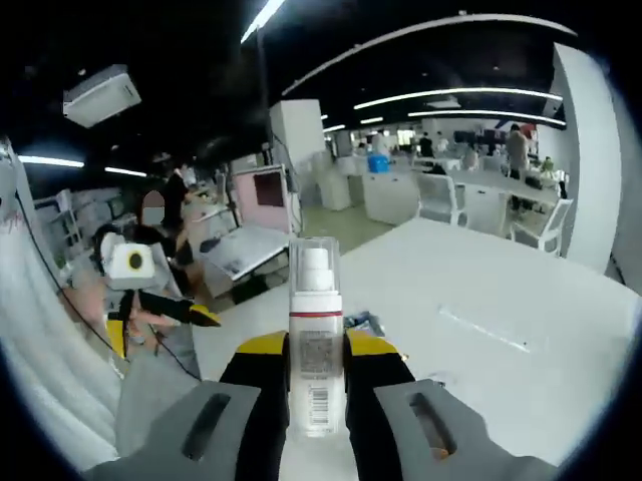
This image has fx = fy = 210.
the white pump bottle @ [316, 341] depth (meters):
0.1
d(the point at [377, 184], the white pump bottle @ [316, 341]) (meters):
3.0
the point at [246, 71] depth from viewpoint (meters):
0.4
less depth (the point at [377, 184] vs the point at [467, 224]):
point at [467, 224]
